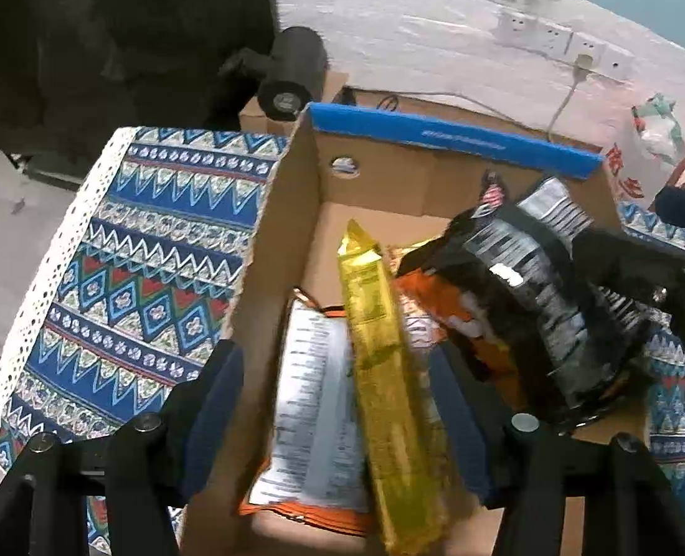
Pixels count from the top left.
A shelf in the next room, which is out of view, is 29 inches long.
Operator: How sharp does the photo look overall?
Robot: It looks somewhat soft and grainy, with little fine detail and unreadable small print.
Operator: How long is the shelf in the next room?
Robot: 29 inches
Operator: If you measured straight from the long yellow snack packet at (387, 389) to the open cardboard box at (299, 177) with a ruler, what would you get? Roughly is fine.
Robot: approx. 15 cm
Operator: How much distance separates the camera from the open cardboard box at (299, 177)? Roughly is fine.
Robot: approx. 26 cm
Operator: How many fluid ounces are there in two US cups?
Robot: There are 16 US fluid ounces in two US cups.
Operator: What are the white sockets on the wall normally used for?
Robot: They are used to plug in electrical devices and supply them with power.
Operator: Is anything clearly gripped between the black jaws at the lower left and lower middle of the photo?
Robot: No, nothing appears to be clearly gripped between those jaws.
